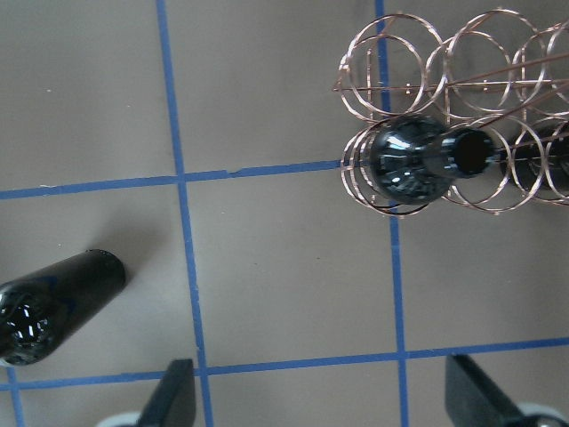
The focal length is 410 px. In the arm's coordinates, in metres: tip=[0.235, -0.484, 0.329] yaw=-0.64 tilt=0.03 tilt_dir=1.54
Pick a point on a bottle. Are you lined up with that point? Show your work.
Bottle: at (46, 304)
Spot straight below the gripper: (302, 243)
Gap right in the picture ≈ -0.215 m
Gap up in the picture ≈ -0.027 m
Picture right, in the arm's axes = (cos(yaw), sin(yaw)) = (cos(-0.64), sin(-0.64)) = (0.802, -0.597)
Picture up, in the arm's axes = (-sin(yaw), cos(yaw)) = (0.597, 0.802)
Move = gap right · picture right + gap up · picture up = -0.215 · (0.802, -0.597) + (-0.027) · (0.597, 0.802) = (-0.189, 0.107) m
New position = tip + move = (0.235, -0.484) + (-0.189, 0.107) = (0.046, -0.377) m
Length of the move = √((-0.189)² + 0.107²) = 0.217 m
Lined up (within 0.02 m)? 0.217 ≥ 0.02, so no
